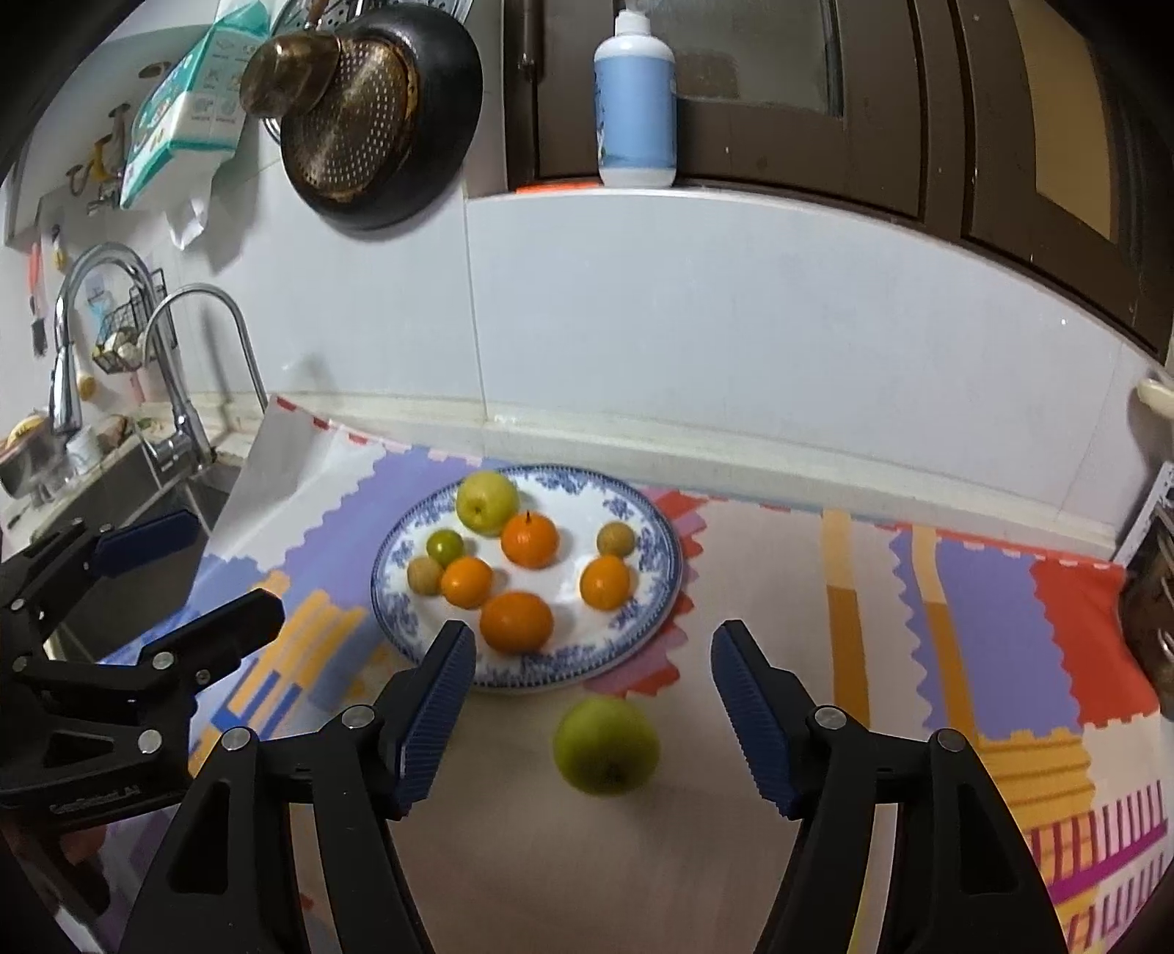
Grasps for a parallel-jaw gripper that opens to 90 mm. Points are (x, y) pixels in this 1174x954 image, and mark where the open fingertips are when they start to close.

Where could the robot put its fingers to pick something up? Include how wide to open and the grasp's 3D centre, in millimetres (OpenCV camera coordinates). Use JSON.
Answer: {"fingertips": [[492, 556], [569, 545]], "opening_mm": 56, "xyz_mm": [-45, 33, 319]}

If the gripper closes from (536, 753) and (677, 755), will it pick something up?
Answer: Yes

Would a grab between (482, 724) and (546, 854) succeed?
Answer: No

